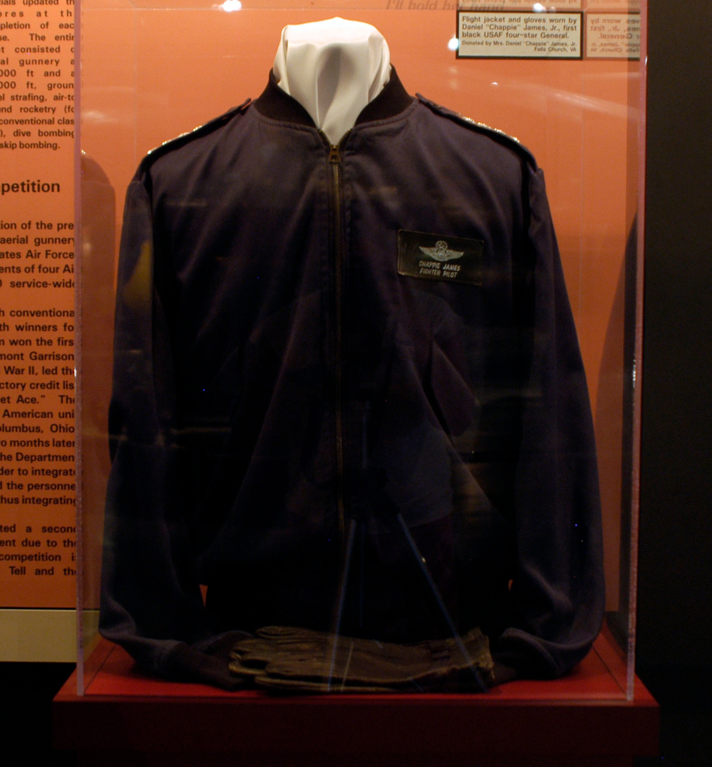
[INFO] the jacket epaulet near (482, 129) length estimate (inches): 6.4
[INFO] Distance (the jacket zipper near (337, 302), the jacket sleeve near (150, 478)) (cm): 30.1
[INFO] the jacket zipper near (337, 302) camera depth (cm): 126.0
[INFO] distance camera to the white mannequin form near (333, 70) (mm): 1284
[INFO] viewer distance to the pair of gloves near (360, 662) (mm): 1236
